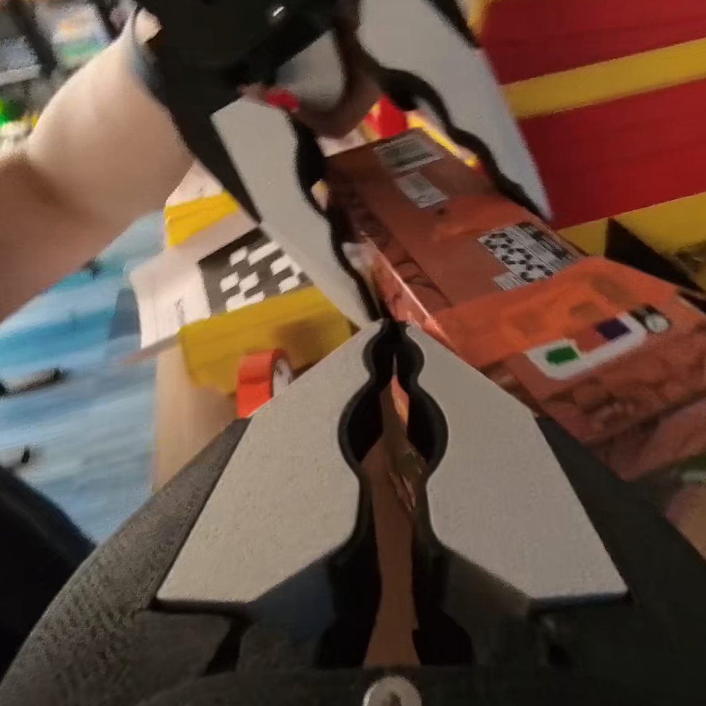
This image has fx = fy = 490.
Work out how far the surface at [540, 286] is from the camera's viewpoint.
13.4 centimeters
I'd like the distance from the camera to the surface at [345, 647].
31.4 centimeters
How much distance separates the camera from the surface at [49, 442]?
221.7 centimeters
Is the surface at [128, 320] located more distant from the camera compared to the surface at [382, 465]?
yes
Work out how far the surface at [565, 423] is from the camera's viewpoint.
10.3 centimeters
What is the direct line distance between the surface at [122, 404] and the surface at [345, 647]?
222.6 centimeters
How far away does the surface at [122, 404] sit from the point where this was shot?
230.3 centimeters
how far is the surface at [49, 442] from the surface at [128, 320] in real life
78.8 centimeters
